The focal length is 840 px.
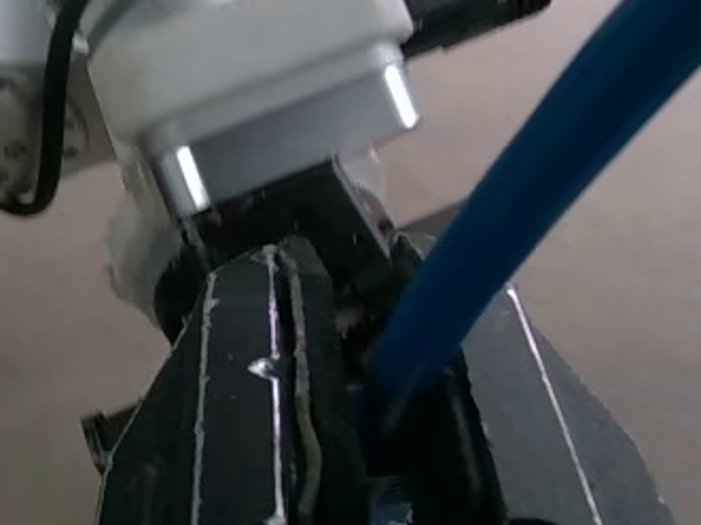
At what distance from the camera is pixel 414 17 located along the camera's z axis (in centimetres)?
13.9

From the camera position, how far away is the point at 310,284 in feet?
0.257

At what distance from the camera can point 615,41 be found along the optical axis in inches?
2.10

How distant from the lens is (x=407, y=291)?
0.219ft

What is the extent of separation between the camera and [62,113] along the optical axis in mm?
190

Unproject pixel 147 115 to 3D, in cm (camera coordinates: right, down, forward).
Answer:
(-3.1, -2.2, 12.3)

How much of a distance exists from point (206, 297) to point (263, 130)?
5.9 cm

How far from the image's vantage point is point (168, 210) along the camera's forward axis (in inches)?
5.22

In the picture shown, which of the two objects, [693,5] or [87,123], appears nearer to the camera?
[693,5]

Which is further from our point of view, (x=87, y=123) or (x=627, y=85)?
(x=87, y=123)

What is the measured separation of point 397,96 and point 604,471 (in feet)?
0.263

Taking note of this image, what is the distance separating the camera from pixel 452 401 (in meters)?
0.067

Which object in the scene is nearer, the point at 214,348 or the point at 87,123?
the point at 214,348

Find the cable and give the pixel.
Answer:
(646, 77)

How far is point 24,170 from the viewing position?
0.204 m

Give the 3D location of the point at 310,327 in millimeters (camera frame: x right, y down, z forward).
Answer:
(-4, 5, 73)

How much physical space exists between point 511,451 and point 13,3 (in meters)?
0.173

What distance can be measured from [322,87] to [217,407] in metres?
0.075
